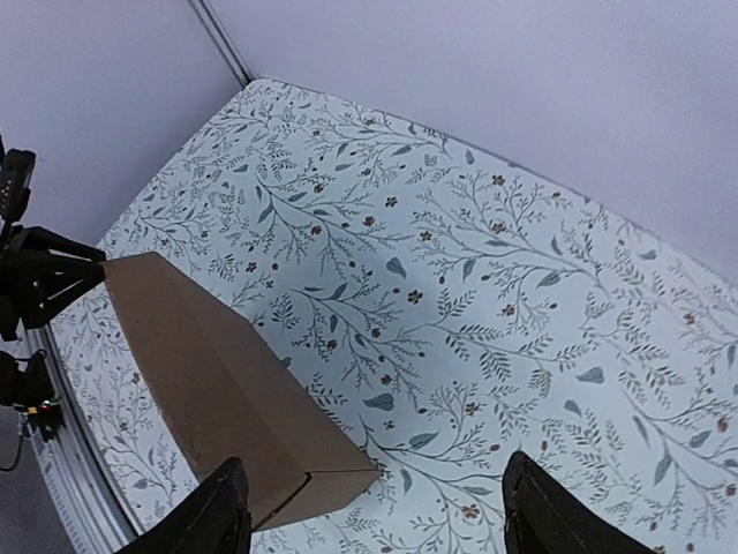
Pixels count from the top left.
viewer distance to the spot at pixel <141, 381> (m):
0.500
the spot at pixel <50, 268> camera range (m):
0.241
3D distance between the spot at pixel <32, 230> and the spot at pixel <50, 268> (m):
0.051
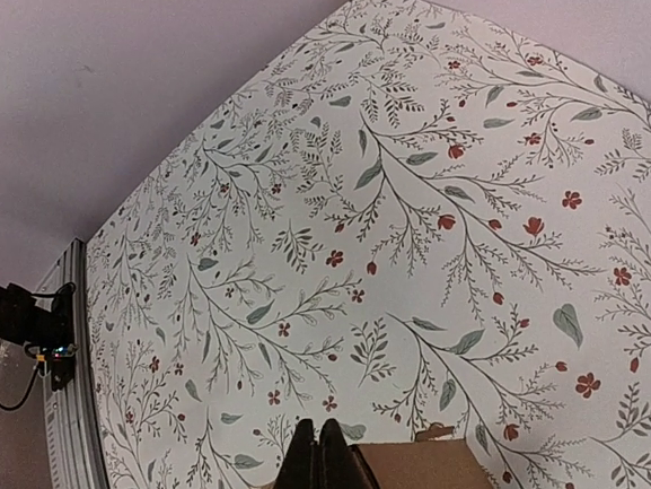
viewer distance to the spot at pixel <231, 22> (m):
0.555
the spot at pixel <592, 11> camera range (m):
0.242
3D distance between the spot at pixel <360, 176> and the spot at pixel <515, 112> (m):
0.167
